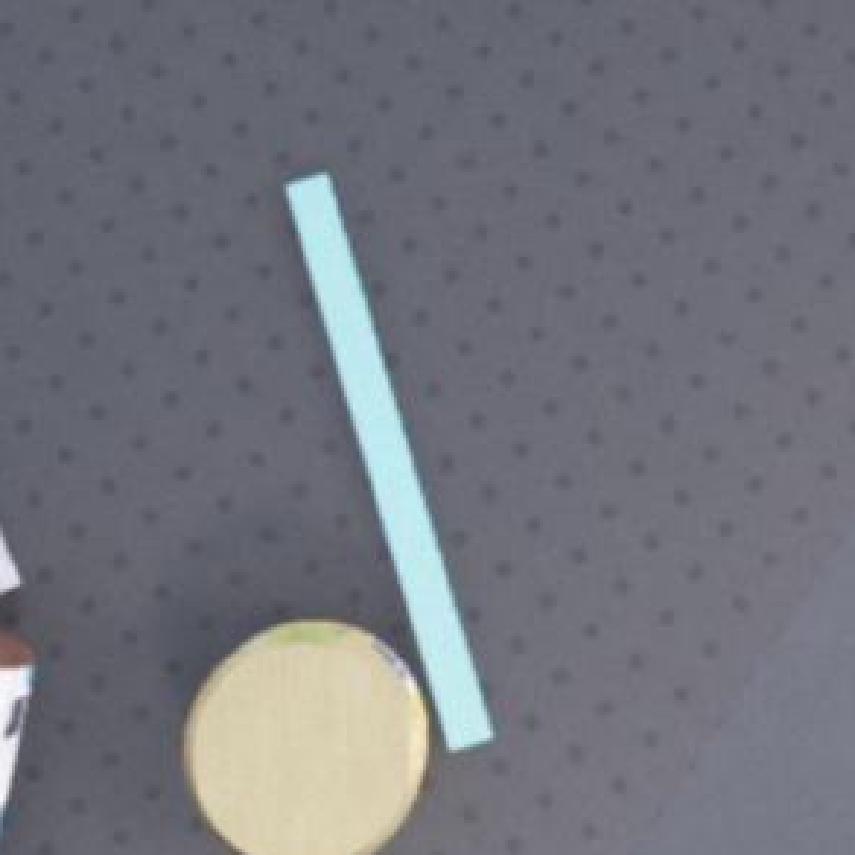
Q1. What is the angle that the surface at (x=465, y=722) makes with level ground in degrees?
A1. approx. 1 degree

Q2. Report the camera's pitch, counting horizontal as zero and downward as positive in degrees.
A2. approx. 87 degrees

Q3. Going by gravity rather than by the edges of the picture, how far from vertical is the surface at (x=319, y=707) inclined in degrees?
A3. approx. 90 degrees

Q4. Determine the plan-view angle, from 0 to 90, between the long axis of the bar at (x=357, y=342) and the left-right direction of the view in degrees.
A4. approx. 73 degrees

